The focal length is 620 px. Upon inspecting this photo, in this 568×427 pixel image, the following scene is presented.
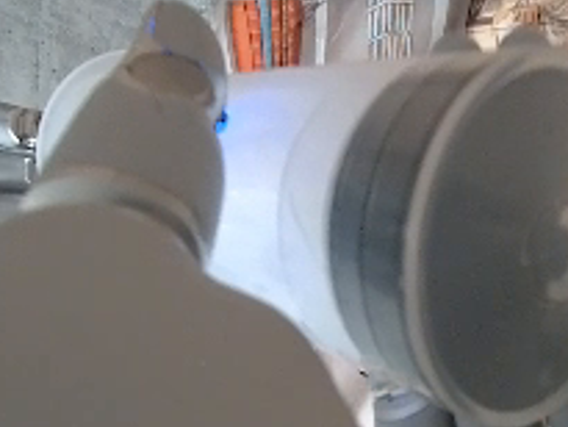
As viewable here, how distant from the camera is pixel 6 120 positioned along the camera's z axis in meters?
0.303

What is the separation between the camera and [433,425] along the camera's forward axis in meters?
0.112

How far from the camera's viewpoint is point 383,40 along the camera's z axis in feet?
2.283

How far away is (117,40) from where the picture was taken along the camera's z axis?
2.964ft
